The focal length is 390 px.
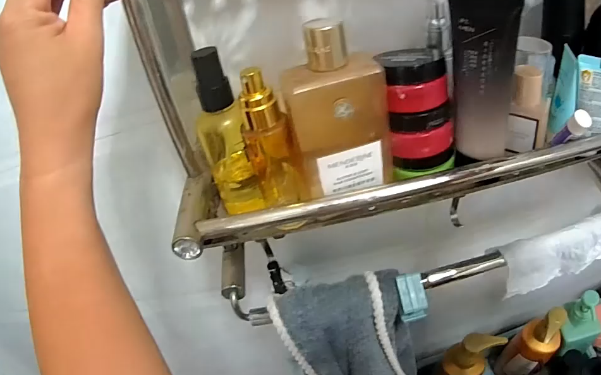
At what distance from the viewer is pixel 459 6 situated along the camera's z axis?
240 millimetres

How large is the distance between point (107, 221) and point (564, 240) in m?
0.561

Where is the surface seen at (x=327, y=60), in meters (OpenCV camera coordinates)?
(0.017, -0.084, 0.249)

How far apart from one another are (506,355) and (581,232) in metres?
0.312

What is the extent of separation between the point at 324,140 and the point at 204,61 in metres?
0.107

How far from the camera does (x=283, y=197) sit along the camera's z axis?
307 mm

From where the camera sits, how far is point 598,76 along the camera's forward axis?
0.258 m

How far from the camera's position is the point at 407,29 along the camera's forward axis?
1.121 ft

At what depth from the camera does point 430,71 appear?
274mm

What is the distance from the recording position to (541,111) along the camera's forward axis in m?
0.283

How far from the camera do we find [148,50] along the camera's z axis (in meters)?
0.263

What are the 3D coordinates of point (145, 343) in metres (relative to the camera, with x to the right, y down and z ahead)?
(-0.088, 0.086, 0.191)

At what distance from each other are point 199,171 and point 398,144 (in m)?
0.174

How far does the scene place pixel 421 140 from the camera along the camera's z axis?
0.299 m

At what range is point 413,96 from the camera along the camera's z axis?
277 millimetres

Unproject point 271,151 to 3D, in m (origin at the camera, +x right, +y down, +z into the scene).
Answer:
(-0.021, -0.027, 0.286)
